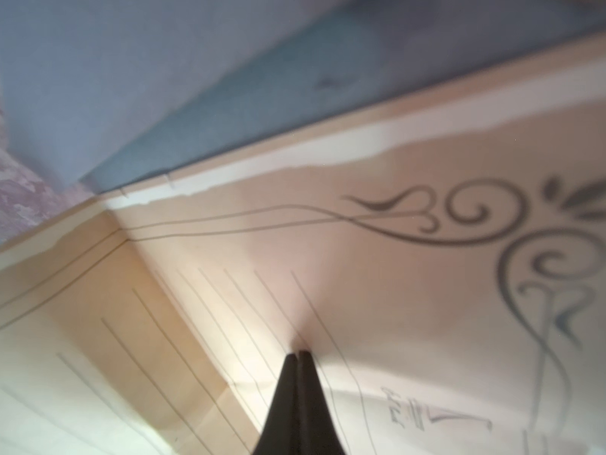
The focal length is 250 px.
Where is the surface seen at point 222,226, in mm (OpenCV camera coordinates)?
(-21, 0, 66)

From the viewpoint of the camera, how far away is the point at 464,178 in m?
0.039

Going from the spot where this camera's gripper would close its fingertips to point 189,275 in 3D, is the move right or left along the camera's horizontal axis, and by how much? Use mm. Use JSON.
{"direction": "left", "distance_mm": 37}

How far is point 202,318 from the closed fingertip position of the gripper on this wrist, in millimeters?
42

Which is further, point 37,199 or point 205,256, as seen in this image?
point 37,199

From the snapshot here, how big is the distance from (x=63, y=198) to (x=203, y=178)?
0.241 ft

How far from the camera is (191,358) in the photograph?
0.113 meters

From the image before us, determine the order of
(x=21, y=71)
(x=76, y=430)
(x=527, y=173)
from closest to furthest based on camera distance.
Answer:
(x=527, y=173), (x=21, y=71), (x=76, y=430)

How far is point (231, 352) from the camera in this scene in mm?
112

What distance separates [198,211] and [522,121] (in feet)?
0.213

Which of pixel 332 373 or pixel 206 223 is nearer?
pixel 206 223

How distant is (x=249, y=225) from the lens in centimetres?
6.2

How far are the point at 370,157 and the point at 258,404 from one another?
0.141 meters

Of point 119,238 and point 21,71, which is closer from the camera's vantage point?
point 21,71

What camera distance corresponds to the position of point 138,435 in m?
0.095

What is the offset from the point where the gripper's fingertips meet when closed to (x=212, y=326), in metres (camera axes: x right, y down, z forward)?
(-0.035, -0.011, 0.008)

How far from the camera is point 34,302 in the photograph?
6.8 cm

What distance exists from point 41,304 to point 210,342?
2.43 inches

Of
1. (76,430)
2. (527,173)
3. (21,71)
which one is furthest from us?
(76,430)

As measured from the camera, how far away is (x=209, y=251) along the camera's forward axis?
0.074 m

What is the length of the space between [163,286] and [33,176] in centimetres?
5.9

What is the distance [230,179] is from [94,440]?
0.100 metres

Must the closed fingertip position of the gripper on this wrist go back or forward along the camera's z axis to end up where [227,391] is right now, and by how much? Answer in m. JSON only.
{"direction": "forward", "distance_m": 0.037}

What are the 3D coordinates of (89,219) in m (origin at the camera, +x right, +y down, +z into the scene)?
(-0.067, -0.002, 0.077)

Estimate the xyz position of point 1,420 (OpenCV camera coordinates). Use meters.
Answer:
(-0.084, 0.050, 0.069)

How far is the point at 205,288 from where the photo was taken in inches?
3.45

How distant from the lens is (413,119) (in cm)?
3.7
